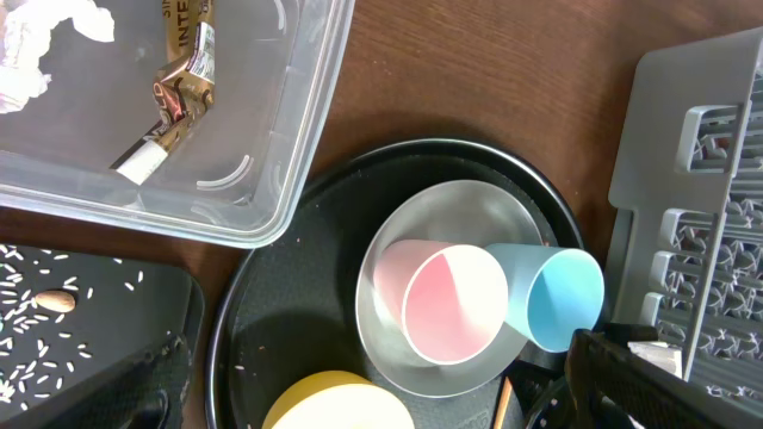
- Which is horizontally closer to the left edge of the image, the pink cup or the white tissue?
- The white tissue
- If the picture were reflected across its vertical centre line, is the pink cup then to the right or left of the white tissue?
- Left
